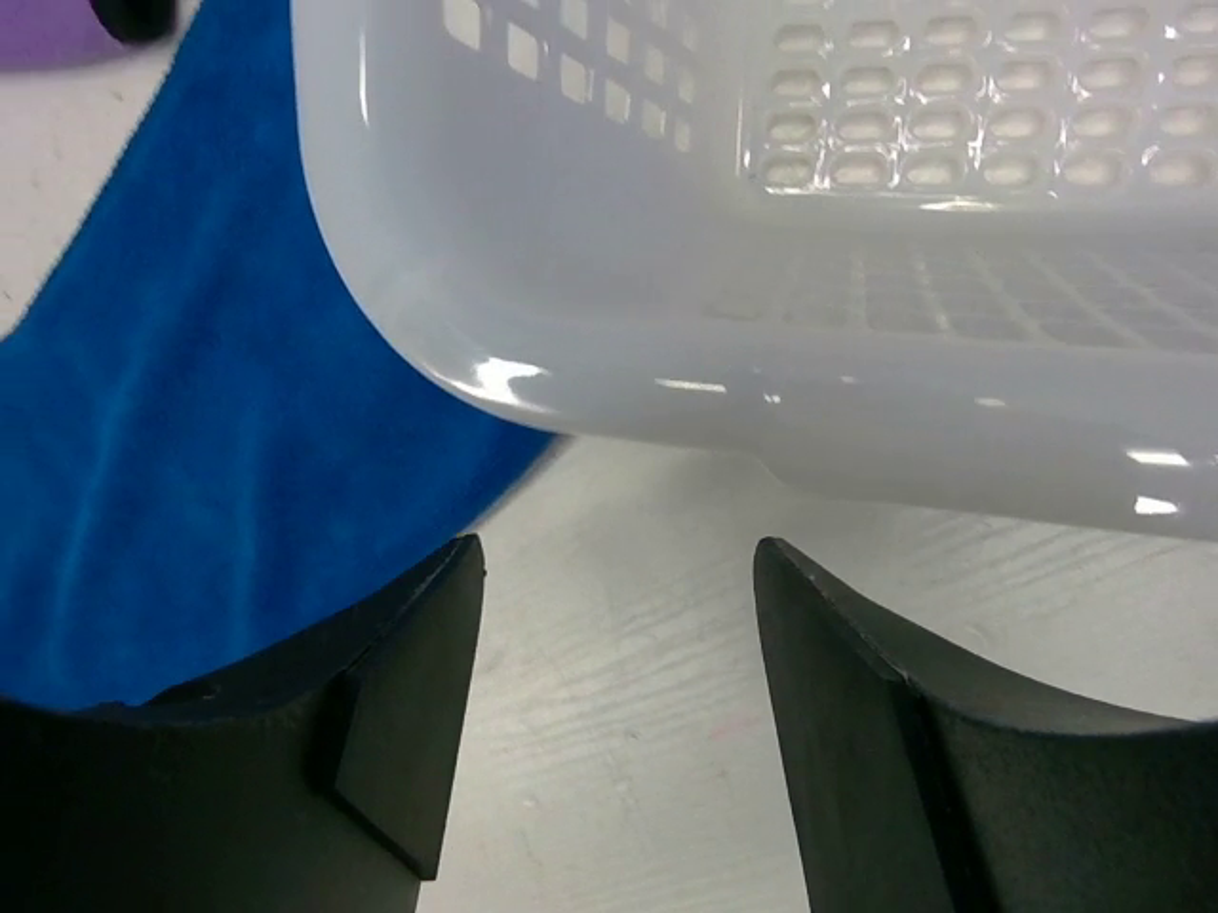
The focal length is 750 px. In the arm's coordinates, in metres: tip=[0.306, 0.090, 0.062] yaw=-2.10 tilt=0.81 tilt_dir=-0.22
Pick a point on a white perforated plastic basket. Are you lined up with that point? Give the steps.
White perforated plastic basket: pixel (885, 248)
Where the gripper would land if lowered vertically: (676, 516)
Error right in the picture ≈ 0.049 m
Error up in the picture ≈ 0.062 m
Picture right, in the arm's axes = (cos(yaw), sin(yaw)) = (cos(-2.10), sin(-2.10)) = (-0.505, -0.863)
Picture up, in the arm's axes = (-sin(yaw), cos(yaw)) = (0.863, -0.505)
Move = error right × picture right + error up × picture up = 0.049 × (-0.505, -0.863) + 0.062 × (0.863, -0.505) = (0.029, -0.074) m
New position = tip + move = (0.306, 0.090) + (0.029, -0.074) = (0.335, 0.016) m
Distance to move = √(0.029² + (-0.074)²) = 0.079 m
Lined up (within 0.02 m)? 0.079 ≥ 0.02, so no
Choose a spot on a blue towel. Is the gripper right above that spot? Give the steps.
Blue towel: pixel (225, 461)
Where the gripper would land if lowered vertically: (676, 516)
Error right in the picture ≈ -0.139 m
Error up in the picture ≈ 0.012 m
Picture right, in the arm's axes = (cos(yaw), sin(yaw)) = (cos(-2.10), sin(-2.10)) = (-0.505, -0.863)
Picture up, in the arm's axes = (-sin(yaw), cos(yaw)) = (0.863, -0.505)
Move = error right × picture right + error up × picture up = -0.139 × (-0.505, -0.863) + 0.012 × (0.863, -0.505) = (0.081, 0.114) m
New position = tip + move = (0.306, 0.090) + (0.081, 0.114) = (0.387, 0.204) m
Distance to move = √(0.081² + 0.114²) = 0.140 m
Lined up (within 0.02 m)? 0.140 ≥ 0.02, so no
